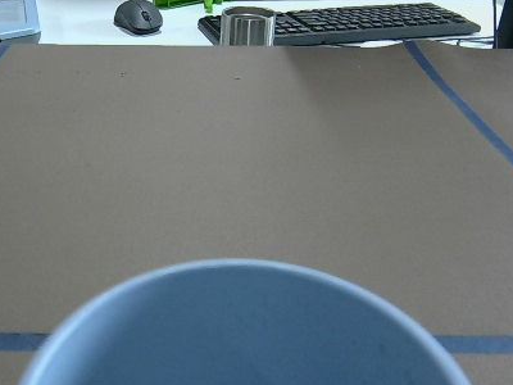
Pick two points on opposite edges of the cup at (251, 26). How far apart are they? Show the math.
Physical span ≈ 5.5 cm
Opposite edges: (221, 26), (273, 26)
Apparent span = 273 − 221 = 52 px
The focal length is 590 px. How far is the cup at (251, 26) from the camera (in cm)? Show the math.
Depth = focal length × physical span ÷ apparent span = 590 × 5.5 ÷ 52 = 62.4 cm
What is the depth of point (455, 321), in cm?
26.6
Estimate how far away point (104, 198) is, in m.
0.351
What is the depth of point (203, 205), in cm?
34.5
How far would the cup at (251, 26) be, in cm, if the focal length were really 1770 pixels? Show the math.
Depth = focal length × physical span ÷ apparent span = 1770 × 5.5 ÷ 52 = 187.2 cm
